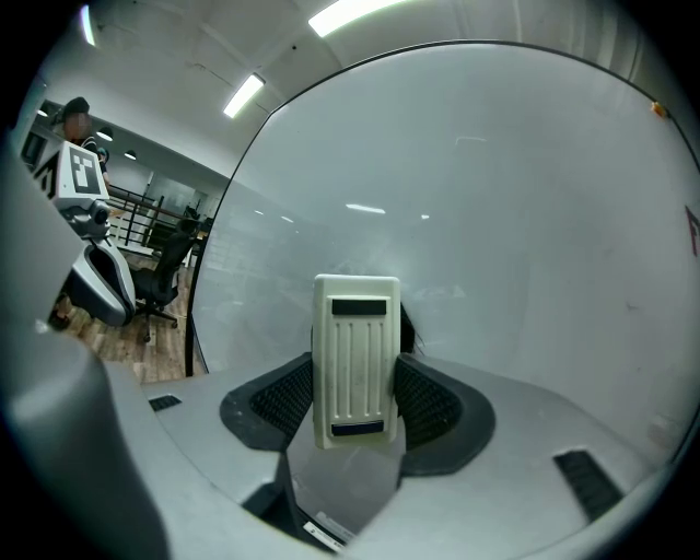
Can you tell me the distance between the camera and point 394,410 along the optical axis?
0.09 m

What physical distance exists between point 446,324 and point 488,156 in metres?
0.14

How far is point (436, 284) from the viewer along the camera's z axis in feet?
0.35

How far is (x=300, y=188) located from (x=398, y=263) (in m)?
0.18

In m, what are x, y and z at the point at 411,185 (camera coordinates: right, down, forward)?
(0.052, -0.079, 0.129)

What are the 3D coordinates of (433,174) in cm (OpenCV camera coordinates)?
(7.0, -8.6, 12.0)

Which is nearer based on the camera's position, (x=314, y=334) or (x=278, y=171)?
(x=314, y=334)

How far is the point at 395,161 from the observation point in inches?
5.57

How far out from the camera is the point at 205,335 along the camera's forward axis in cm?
35.9

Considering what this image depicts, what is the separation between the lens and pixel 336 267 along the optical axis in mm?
154

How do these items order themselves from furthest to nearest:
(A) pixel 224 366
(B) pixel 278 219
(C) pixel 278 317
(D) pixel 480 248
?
1. (A) pixel 224 366
2. (B) pixel 278 219
3. (C) pixel 278 317
4. (D) pixel 480 248

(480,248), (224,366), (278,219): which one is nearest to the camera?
(480,248)

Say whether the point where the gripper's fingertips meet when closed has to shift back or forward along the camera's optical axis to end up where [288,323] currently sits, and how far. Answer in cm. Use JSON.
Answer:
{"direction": "forward", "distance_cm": 6.9}

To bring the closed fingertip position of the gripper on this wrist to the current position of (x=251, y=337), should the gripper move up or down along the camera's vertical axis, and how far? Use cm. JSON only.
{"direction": "down", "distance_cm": 3.8}

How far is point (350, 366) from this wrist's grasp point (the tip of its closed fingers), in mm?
15

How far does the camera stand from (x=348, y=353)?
94 millimetres

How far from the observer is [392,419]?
0.290 ft

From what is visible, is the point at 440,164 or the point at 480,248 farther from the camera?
the point at 440,164

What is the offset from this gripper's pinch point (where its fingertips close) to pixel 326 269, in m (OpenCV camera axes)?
(-0.018, -0.059, 0.053)

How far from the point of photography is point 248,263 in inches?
9.97

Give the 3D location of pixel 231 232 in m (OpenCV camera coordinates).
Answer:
(-0.293, -0.106, 0.345)

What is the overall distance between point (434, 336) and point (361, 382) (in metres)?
0.06

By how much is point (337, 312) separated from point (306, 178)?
0.669ft

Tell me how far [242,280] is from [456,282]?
0.30 metres

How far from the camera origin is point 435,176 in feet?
0.39

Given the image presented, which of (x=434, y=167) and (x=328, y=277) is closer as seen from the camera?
(x=328, y=277)

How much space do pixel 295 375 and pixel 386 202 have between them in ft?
0.48
